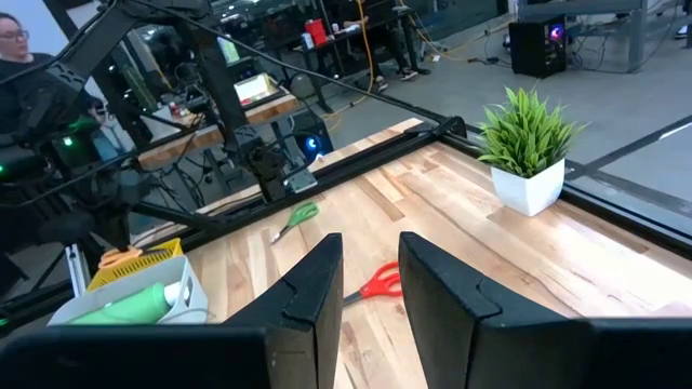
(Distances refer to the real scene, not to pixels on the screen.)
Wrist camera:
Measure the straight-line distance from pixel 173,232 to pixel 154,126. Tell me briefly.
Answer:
Looks like 128 cm.
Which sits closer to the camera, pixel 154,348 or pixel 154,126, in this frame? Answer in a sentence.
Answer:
Pixel 154,348 is in front.
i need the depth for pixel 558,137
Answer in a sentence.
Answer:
I'd say 44 cm.
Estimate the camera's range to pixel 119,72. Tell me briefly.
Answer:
Roughly 169 cm.
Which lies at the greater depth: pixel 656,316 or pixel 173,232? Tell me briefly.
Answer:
Looks like pixel 173,232.
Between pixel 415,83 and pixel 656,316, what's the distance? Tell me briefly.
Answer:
approx 485 cm
